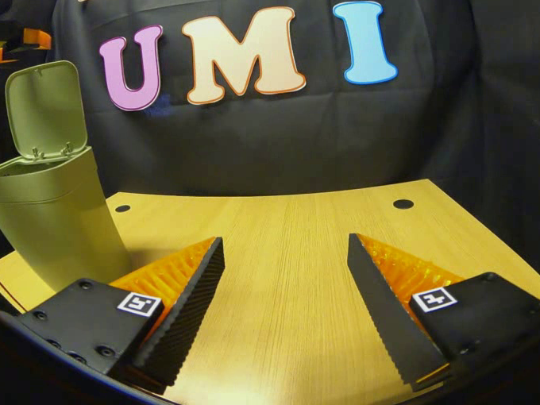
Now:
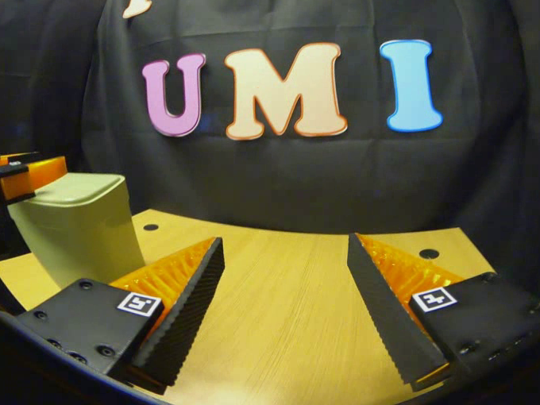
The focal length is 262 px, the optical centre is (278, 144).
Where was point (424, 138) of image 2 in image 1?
[381, 90]
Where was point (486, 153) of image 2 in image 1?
[444, 104]
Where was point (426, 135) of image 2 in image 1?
[382, 86]
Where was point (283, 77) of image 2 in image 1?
[240, 40]
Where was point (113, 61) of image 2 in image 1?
[69, 43]
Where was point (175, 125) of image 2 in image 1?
[135, 98]
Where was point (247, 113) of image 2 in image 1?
[206, 78]
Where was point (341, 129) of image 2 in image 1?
[300, 85]
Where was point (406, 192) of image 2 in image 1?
[370, 143]
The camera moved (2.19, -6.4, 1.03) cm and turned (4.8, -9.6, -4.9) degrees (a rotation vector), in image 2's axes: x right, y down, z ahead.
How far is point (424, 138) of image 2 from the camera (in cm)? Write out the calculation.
Match in image 1: (381, 90)
Lens distortion: too large to triangulate
Depth by eye ≈ 59.0 cm
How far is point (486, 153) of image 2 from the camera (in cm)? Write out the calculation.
Match in image 1: (444, 104)
Lens distortion: too large to triangulate
Depth by eye ≈ 54.4 cm
